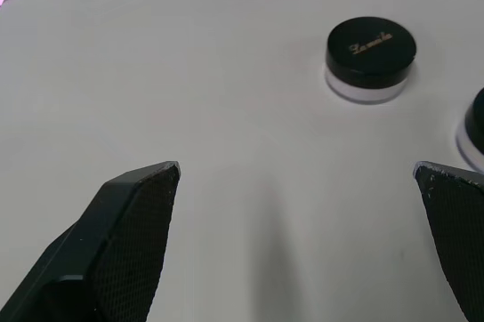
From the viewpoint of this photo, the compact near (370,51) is 20.3 cm away.
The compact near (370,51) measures 4.7 cm across.
